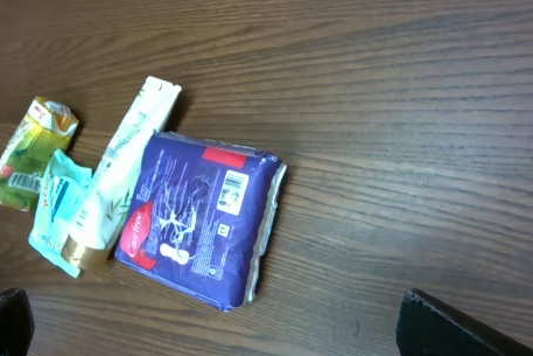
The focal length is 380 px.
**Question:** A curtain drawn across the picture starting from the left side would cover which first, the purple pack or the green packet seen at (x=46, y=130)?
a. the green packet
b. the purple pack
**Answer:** a

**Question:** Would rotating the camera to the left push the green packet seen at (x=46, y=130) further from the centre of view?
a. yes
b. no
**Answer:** b

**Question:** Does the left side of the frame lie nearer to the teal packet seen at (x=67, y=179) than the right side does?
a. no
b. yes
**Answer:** b

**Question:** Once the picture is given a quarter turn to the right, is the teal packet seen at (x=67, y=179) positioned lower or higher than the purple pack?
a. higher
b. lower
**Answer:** a

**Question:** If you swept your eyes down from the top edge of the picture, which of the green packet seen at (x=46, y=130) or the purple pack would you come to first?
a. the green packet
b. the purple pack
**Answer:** a

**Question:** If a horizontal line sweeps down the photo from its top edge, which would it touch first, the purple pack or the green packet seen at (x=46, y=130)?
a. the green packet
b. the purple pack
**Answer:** a

